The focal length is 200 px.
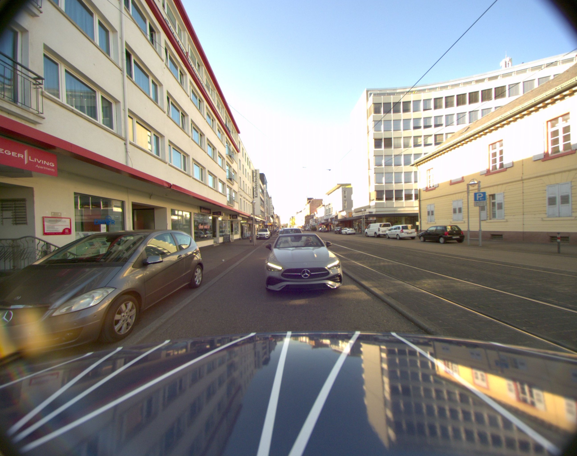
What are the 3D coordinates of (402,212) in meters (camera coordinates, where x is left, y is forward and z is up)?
(-20.71, 37.30, 3.19)

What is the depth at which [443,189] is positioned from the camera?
69.0 ft

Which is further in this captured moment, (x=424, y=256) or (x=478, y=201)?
(x=478, y=201)

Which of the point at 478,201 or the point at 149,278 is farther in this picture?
the point at 478,201

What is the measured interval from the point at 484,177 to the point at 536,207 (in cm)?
441

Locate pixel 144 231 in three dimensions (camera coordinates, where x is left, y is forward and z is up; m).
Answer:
(8.61, 11.99, -0.09)

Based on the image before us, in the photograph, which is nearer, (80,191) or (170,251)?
(170,251)

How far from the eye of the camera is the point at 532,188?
13.5 m

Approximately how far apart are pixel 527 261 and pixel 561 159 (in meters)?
8.91

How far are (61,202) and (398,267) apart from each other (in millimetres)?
11137

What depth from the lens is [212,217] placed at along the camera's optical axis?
18579mm

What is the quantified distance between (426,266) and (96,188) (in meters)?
12.1

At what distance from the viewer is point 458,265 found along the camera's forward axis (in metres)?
7.62

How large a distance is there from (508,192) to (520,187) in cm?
76

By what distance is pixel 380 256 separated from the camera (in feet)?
34.0

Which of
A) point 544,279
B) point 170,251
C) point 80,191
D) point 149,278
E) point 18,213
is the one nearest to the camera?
point 149,278

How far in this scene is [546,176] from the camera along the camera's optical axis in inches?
500

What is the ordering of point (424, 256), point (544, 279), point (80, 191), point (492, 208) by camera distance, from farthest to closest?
point (492, 208) > point (424, 256) > point (80, 191) > point (544, 279)

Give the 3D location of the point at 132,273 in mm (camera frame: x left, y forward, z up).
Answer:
(2508, 3236, -683)

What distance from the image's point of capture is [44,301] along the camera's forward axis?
2506mm

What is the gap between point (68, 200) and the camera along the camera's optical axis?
6.08 meters

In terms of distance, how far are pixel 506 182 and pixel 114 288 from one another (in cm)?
2256

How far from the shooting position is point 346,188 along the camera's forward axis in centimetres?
5739
